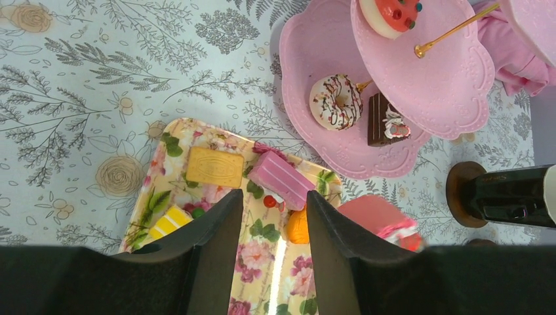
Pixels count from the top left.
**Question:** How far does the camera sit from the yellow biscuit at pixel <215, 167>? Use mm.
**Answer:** 287 millimeters

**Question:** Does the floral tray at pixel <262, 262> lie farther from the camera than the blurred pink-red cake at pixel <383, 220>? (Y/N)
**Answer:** Y

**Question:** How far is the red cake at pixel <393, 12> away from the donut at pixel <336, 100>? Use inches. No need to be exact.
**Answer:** 5 inches

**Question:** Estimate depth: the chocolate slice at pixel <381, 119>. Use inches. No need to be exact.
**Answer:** 14 inches

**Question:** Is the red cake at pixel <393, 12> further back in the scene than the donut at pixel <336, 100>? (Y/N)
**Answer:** N

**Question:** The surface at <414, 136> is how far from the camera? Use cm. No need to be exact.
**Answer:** 41 centimeters

